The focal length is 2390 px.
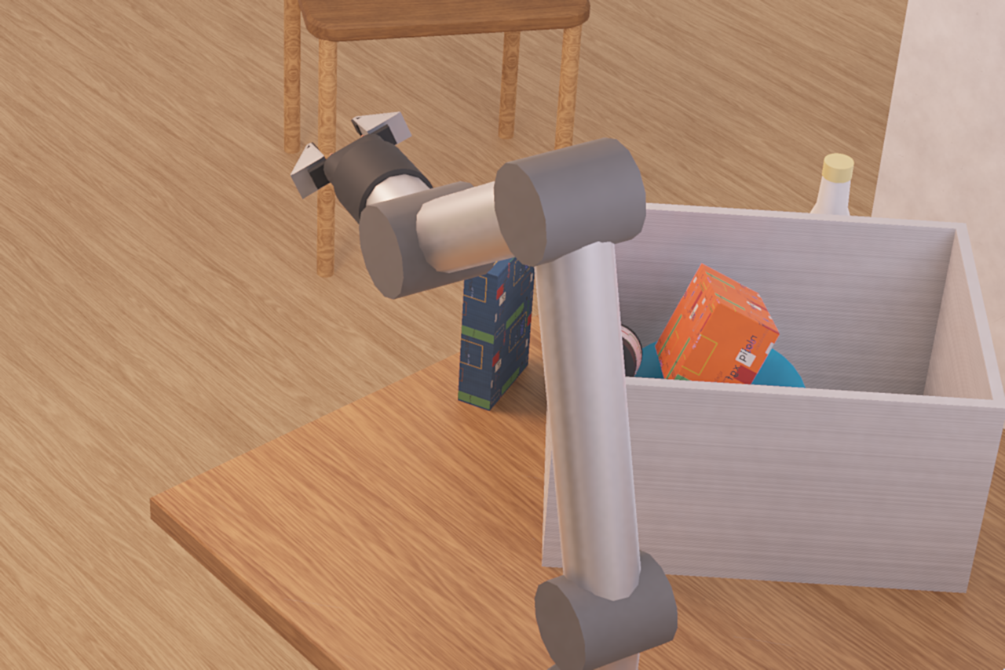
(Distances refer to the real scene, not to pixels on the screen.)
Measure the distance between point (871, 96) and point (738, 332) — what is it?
232.7cm

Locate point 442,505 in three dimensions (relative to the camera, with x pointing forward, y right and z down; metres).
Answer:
(2.315, -0.058, 0.165)

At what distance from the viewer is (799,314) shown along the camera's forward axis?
2.42 meters

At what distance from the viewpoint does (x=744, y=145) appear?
424.5 cm

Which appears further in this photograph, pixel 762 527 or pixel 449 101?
pixel 449 101

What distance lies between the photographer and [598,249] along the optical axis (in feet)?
6.12

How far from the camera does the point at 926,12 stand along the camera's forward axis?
278.0cm

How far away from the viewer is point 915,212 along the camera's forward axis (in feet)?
9.55

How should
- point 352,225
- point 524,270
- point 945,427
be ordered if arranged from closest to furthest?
point 945,427, point 524,270, point 352,225

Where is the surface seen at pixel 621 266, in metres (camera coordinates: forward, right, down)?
(2.397, 0.119, -0.069)

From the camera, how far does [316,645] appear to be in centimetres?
215.0

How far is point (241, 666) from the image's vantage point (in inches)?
122.75

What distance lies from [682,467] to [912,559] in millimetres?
242

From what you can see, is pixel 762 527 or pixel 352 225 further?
pixel 352 225

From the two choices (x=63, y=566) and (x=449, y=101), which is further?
(x=449, y=101)

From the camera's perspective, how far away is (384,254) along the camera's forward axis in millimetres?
2039

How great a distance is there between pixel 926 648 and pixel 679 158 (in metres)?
2.10

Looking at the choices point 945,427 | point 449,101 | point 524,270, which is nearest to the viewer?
point 945,427

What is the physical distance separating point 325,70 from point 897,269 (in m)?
1.44

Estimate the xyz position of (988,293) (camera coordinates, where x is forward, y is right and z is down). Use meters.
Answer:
(2.867, 0.582, -0.049)

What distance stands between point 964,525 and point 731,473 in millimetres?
224

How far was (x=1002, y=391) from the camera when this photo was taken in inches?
84.40

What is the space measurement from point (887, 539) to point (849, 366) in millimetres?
290
